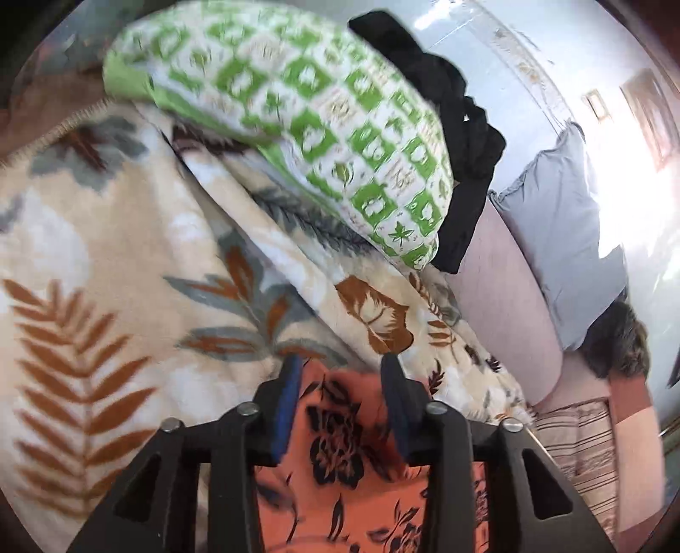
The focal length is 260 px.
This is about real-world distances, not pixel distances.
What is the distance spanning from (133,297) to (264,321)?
104mm

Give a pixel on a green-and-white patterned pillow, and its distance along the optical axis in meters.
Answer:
(297, 115), 0.206 meters

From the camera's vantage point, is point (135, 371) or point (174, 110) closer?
point (135, 371)

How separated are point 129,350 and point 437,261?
17.42 inches

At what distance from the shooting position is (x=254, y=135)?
22.5 cm

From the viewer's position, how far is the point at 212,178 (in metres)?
0.212

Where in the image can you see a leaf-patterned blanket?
(106, 263)

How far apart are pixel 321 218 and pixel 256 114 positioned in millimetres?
153

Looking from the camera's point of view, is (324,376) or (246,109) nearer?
(324,376)

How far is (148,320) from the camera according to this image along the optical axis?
5.34 inches

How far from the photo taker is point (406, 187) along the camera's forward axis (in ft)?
0.864

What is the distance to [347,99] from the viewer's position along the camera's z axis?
0.208m

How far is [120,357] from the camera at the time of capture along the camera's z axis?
11.2 cm

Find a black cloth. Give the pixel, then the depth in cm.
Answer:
[450, 127], 34.9 cm

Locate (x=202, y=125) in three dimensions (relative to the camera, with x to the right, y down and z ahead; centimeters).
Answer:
(-15.6, -19.1, 22.4)

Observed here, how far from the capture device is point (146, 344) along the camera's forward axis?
12.8 centimetres

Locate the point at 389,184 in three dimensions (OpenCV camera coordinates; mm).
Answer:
(55, -115, 258)

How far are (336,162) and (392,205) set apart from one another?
0.077m

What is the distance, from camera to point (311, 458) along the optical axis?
128mm

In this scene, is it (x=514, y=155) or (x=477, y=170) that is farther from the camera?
(x=514, y=155)

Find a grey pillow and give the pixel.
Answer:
(565, 238)
